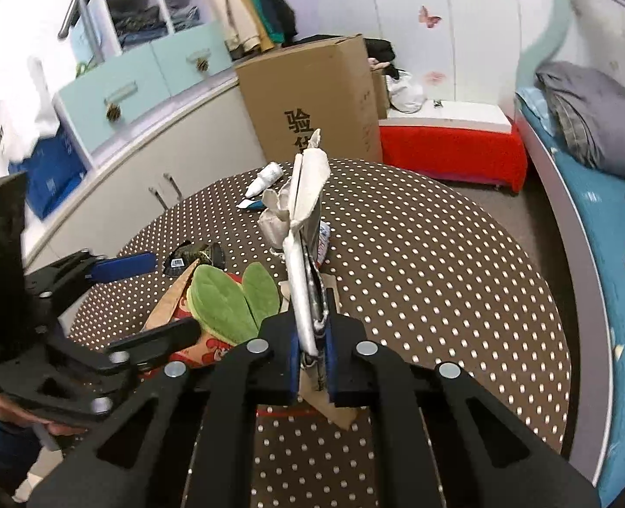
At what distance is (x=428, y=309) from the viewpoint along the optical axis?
0.630 ft

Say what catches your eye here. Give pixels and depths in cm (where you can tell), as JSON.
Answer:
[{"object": "bed", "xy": [606, 187]}, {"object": "folded newspaper", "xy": [305, 239]}, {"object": "dotted table", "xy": [420, 265], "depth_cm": 22.0}, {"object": "red bench", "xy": [450, 148], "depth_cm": 110.7}]

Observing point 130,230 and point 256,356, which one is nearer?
point 256,356

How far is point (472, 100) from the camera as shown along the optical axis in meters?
1.14

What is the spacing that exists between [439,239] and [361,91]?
0.87m

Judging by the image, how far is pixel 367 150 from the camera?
99.4cm

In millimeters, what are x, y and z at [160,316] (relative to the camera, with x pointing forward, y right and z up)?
(164, -107, -46)

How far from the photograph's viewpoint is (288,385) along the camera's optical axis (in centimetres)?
7.0

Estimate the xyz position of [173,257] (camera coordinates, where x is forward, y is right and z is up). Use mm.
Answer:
(288, -164, -8)

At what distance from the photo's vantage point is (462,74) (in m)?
1.05

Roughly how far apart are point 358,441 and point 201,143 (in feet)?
3.14

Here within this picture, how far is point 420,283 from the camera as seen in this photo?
0.21 m

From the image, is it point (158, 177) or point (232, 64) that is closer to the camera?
point (158, 177)

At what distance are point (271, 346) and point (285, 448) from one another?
124 mm

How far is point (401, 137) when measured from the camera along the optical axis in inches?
46.07

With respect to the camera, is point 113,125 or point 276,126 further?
point 276,126

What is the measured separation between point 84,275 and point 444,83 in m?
1.66

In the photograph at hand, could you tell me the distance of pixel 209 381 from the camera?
70 millimetres
